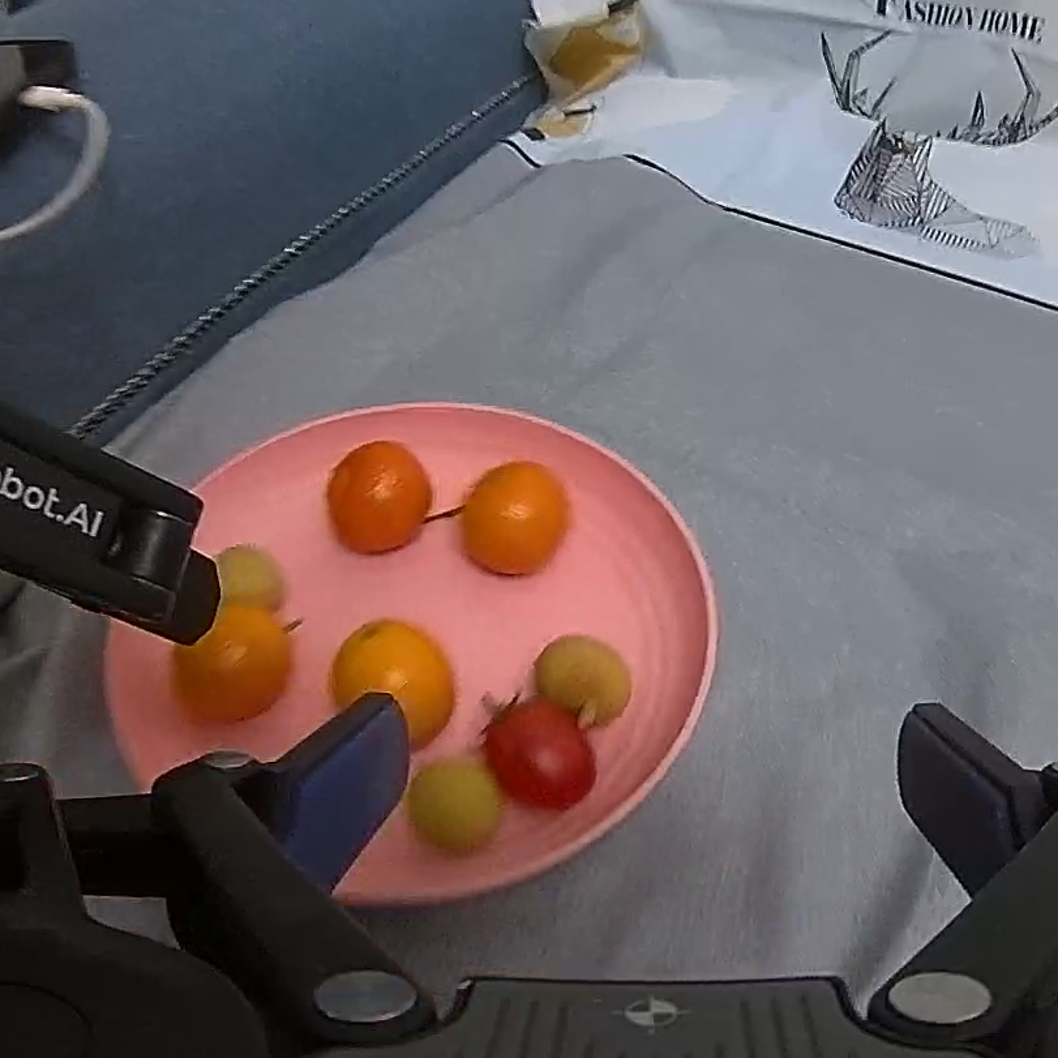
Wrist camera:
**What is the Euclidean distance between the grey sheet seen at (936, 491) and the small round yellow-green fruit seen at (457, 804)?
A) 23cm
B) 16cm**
A

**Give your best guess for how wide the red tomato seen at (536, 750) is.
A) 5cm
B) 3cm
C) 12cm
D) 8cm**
B

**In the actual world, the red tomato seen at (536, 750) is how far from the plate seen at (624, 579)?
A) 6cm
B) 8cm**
B

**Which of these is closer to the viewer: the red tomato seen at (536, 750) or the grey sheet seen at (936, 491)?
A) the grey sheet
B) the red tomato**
B

